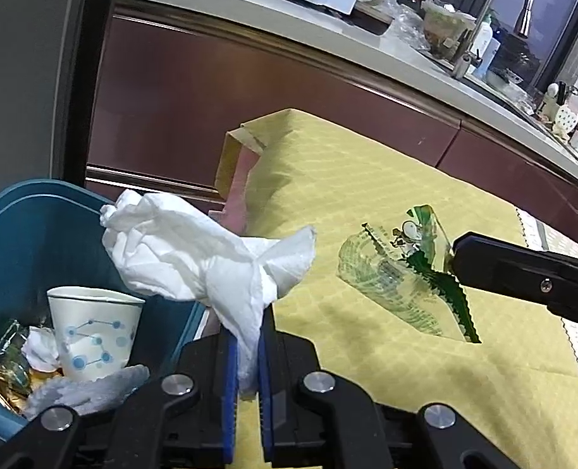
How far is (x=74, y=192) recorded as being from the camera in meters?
0.278

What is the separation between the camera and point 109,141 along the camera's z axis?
2.039 ft

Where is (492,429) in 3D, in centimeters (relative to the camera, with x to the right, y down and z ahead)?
(14.0, 13.2, 21.1)

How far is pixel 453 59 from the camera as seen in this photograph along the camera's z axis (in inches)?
47.17

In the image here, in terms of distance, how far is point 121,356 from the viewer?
27.8cm

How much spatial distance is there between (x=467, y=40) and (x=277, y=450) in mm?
1420

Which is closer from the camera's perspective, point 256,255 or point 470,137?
point 256,255

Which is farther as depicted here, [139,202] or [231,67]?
[231,67]

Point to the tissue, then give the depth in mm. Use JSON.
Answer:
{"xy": [202, 261], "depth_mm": 114}

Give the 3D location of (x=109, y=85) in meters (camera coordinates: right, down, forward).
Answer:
(-0.290, -0.243, 0.548)

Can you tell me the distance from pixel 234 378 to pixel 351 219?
24.2cm

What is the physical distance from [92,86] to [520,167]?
3.375 ft

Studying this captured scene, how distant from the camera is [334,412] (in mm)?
74

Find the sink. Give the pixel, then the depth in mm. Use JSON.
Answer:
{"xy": [506, 91], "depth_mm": 1320}

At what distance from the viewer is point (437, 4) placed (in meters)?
1.064

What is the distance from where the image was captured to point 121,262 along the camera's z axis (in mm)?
116

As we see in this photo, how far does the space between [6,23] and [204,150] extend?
413 millimetres

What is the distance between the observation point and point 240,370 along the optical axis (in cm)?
10.0

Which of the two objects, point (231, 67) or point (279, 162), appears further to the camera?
point (231, 67)
